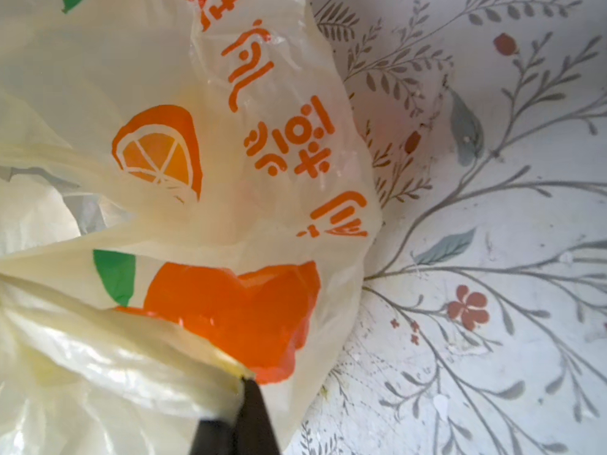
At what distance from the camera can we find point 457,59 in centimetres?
18.1

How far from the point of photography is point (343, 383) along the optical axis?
22.4 centimetres

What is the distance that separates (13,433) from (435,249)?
0.532 feet

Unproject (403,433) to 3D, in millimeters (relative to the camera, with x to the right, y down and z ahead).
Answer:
(41, 81, 199)

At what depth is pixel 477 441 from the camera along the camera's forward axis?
0.580 feet

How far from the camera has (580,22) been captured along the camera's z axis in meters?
0.150

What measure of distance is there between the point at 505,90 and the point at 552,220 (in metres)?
0.048

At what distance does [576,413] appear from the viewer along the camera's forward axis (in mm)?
154

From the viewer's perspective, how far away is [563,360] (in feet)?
0.514

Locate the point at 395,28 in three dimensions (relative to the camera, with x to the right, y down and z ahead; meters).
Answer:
(0.045, -0.093, 0.202)

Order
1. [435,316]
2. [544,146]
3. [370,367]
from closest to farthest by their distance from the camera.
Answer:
[544,146] < [435,316] < [370,367]

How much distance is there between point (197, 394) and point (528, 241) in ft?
0.425

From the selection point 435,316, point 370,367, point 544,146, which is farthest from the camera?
point 370,367

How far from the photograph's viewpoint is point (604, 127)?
0.146 meters

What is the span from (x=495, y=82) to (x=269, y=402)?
15.0 cm

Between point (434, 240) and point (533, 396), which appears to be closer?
point (533, 396)

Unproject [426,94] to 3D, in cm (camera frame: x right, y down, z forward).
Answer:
(5.4, -5.7, 19.1)

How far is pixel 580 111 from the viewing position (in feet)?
0.495

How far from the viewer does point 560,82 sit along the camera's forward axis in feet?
0.508

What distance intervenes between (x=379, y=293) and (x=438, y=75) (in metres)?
0.098

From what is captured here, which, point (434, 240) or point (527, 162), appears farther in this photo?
point (434, 240)

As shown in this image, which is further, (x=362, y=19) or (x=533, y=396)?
(x=362, y=19)

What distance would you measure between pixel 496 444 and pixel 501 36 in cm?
14.3
